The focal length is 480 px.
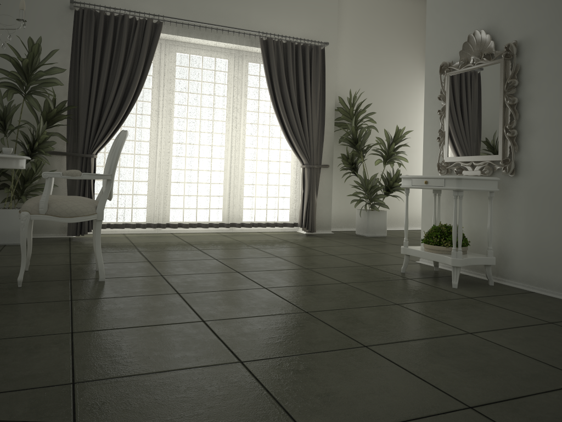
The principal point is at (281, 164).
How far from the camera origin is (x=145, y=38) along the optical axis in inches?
224

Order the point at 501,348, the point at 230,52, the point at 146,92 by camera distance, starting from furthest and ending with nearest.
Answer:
the point at 230,52 > the point at 146,92 > the point at 501,348

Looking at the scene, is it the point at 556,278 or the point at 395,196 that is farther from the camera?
the point at 395,196

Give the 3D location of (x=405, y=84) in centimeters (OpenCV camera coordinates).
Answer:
(202, -131, 787)

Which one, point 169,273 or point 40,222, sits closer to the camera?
point 169,273

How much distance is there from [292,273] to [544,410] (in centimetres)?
233

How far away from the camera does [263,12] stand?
6.56 meters

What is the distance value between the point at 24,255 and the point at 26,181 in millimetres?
2332

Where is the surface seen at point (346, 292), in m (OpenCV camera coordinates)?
(0.43, 0.84, 3.21)

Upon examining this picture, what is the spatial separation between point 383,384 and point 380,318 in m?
0.88

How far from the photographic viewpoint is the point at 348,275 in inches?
150

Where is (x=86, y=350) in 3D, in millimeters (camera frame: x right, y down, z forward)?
(-804, 764, 2002)

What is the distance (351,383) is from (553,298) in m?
2.17

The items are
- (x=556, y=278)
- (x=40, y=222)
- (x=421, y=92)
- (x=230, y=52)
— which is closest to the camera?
(x=556, y=278)

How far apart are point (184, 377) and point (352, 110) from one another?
551cm

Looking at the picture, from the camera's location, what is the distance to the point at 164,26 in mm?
5957

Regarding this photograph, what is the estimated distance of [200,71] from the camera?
617cm

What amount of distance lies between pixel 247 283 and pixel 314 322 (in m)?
0.99

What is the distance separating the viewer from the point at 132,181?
582 cm

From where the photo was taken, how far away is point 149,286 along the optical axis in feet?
10.5

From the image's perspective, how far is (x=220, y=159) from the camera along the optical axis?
6.19 m

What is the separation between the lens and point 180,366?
1.86 m

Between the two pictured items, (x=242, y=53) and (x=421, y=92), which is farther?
(x=421, y=92)
